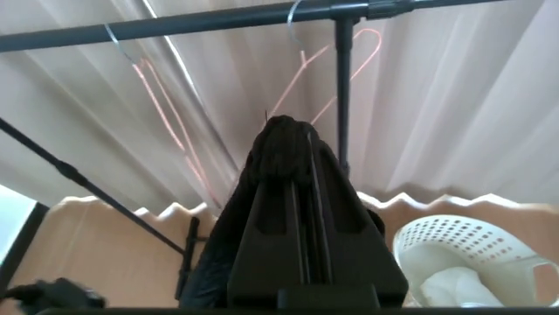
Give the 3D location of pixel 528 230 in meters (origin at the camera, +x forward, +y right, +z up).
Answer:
(1.268, 1.137, -0.320)

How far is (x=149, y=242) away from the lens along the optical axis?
157.3 centimetres

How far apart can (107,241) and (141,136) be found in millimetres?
988

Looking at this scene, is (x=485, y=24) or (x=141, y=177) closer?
(x=485, y=24)

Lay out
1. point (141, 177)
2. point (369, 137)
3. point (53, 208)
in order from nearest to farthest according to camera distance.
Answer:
point (369, 137) < point (141, 177) < point (53, 208)

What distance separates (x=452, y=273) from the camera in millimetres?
1184

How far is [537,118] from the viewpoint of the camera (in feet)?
2.659

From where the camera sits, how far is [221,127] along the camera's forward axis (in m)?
0.923

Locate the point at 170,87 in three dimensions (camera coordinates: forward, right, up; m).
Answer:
(0.788, -0.298, 0.199)

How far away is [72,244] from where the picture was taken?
165.1 centimetres

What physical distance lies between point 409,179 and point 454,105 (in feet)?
1.404

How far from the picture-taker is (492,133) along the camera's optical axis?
875mm

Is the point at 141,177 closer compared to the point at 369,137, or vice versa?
the point at 369,137

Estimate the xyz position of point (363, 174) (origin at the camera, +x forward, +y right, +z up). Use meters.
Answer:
(1.185, 0.360, -0.063)

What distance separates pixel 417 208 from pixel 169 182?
3.811 feet

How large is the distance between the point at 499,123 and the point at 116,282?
1.801 m

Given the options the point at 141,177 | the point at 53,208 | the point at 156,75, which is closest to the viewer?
the point at 156,75

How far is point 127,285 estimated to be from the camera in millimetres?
1455

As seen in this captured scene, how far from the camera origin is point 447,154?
974 millimetres

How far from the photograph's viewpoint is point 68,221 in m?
1.754

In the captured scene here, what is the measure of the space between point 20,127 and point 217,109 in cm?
72.1

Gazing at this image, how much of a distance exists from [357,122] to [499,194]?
0.801 m

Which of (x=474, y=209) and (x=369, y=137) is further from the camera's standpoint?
(x=474, y=209)
